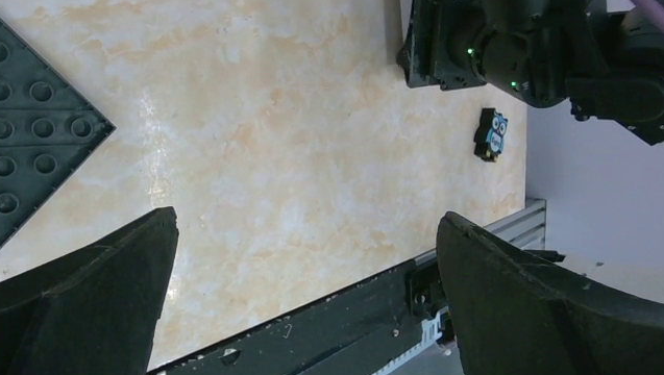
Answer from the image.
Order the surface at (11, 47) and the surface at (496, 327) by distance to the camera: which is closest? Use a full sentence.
Out of the surface at (11, 47) and the surface at (496, 327), closest to the camera is the surface at (496, 327).
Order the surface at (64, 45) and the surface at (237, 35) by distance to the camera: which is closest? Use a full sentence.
Out of the surface at (64, 45) and the surface at (237, 35), closest to the camera is the surface at (64, 45).
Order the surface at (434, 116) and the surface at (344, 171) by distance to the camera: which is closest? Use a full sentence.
Out of the surface at (434, 116) and the surface at (344, 171), closest to the camera is the surface at (344, 171).
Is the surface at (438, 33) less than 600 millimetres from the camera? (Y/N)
Y
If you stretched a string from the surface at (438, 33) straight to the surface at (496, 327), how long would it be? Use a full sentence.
The Euclidean distance from the surface at (438, 33) to the surface at (496, 327) measures 346 millimetres.
